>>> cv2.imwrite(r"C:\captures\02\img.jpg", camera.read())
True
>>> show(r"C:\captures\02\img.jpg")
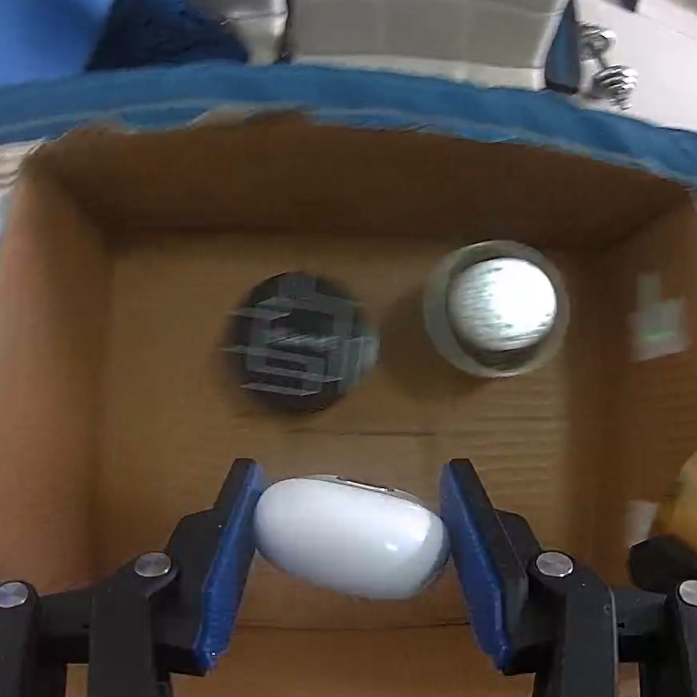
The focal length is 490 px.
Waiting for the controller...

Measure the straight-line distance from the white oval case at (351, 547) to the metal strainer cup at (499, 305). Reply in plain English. It's about 160 mm.
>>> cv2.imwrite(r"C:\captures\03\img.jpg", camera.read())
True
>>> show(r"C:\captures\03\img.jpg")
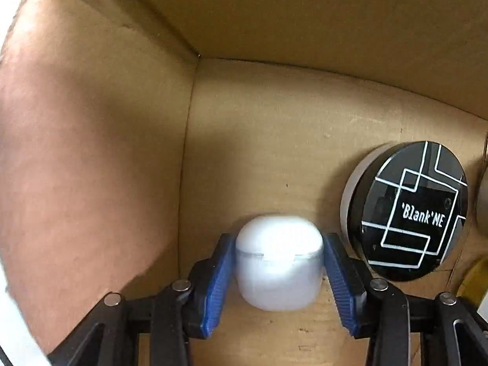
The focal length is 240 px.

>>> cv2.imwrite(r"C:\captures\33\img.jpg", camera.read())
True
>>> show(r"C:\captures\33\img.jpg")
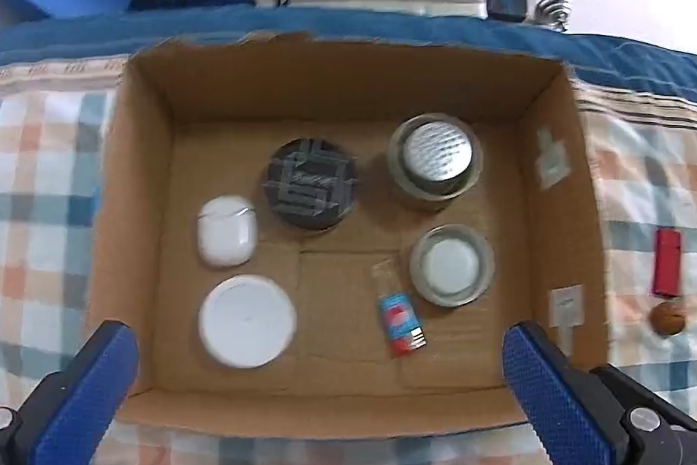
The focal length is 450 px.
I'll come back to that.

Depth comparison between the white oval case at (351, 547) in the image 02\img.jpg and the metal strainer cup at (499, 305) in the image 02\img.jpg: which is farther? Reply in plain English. The metal strainer cup is the more distant one.
